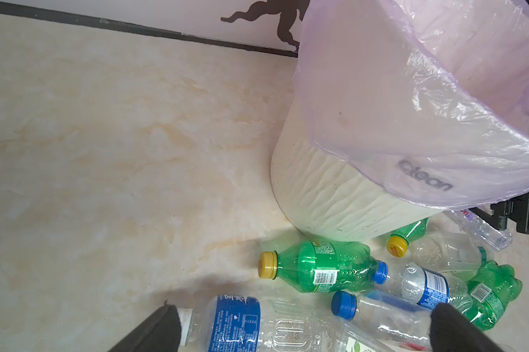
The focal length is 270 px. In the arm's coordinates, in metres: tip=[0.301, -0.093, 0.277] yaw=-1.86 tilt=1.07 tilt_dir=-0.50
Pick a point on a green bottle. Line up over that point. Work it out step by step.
Green bottle: at (320, 265)
Spot straight below the gripper: (225, 342)
Error right in the picture ≈ 0.106 m
Error up in the picture ≈ 0.075 m
Picture right, in the arm's axes = (cos(yaw), sin(yaw)) = (cos(-1.86), sin(-1.86)) = (-0.285, -0.958)
Picture up, in the arm's axes = (-sin(yaw), cos(yaw)) = (0.958, -0.285)
Move = error right * picture right + error up * picture up = 0.106 * (-0.285, -0.958) + 0.075 * (0.958, -0.285) = (0.042, -0.123) m
Target = tip + move = (0.301, -0.093) + (0.042, -0.123) = (0.343, -0.216) m
Distance to move = sqrt(0.042^2 + (-0.123)^2) = 0.130 m
Lined up already (within 0.02 m)? 0.130 >= 0.02, so no
